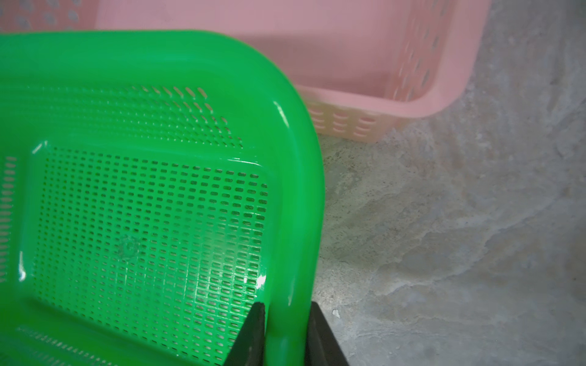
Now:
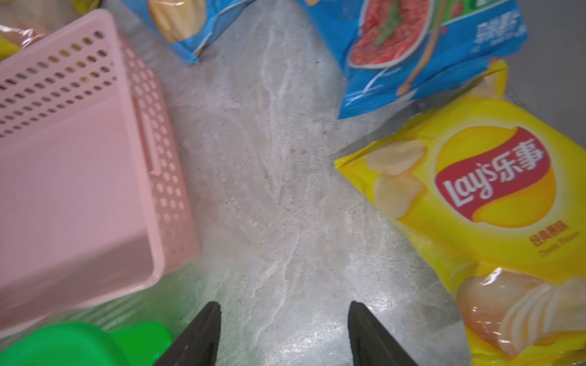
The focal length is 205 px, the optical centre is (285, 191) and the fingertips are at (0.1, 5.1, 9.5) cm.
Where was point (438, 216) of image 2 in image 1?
out of view
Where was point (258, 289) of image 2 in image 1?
[431, 233]
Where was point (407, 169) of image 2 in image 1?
out of view
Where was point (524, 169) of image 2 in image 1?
out of view
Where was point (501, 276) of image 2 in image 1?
out of view
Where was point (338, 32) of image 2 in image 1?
out of view
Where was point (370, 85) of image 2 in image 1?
out of view
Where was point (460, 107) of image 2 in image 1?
out of view
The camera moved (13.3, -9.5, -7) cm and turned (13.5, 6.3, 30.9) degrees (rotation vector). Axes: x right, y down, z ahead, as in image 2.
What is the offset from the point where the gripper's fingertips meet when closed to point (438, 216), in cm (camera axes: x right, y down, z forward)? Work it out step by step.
Match in image 1: out of view, so can't triangulate
Depth ≈ 15.6 cm
Right of the camera ≈ 11.7 cm
Down from the camera ≈ 1.7 cm
From the fingertips = (right, down, depth) − fingertips = (11.7, 1.7, 15.6) − (0.1, 5.1, 9.5) = (11.6, -3.4, 6.1) cm
Is that point where the fingertips would close? no
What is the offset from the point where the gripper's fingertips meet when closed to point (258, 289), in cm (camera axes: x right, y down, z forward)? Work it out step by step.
Match in image 1: (431, 233)
Lens distortion: small
Corrected for the turn = (431, 233) rotated by (-13.5, -6.3, -30.9) degrees = (417, 204)
Shift in x = 417 − 258 = 159 px
Pixels from centre = 417 − 285 = 132 px
Depth = (focal length × move right − pixels from centre × move ahead) ÷ shift = (205 × 13.3 − 132 × (-7)) ÷ 159 = (2726.5 − (-924)) ÷ 159 = 3650.5 ÷ 159 = 23.0 cm
Right of the camera ≈ -3.0 cm
Down from the camera ≈ 10.2 cm
From the fingertips = (right, down, depth) − fingertips = (-3.0, 10.2, 23.0) − (0.1, 5.1, 9.5) = (-3.1, 5.1, 13.5) cm
Is that point where the fingertips would close? no
